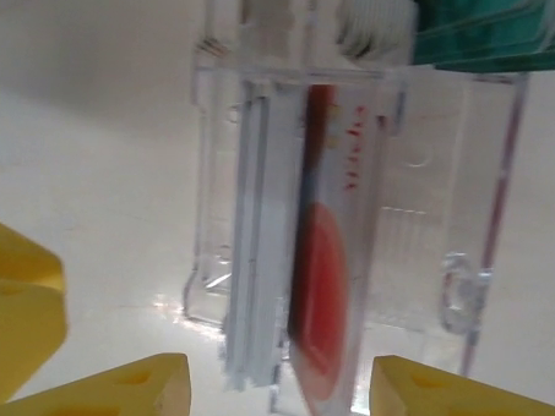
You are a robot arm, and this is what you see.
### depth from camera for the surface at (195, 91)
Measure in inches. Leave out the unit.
8.2

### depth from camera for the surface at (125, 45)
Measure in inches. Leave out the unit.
8.4

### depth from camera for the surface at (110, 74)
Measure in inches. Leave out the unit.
8.6

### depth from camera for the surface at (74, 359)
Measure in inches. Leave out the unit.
10.1

